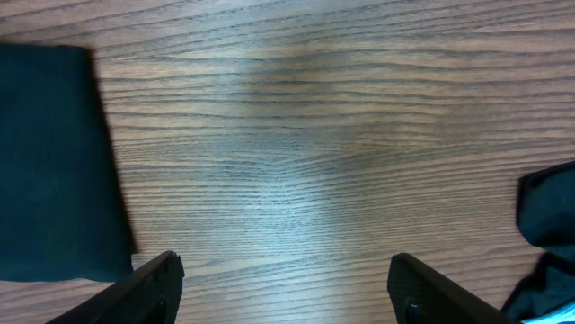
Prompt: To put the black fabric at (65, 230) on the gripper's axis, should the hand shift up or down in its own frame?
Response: down

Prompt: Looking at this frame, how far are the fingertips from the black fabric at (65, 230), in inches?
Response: 8.1 in

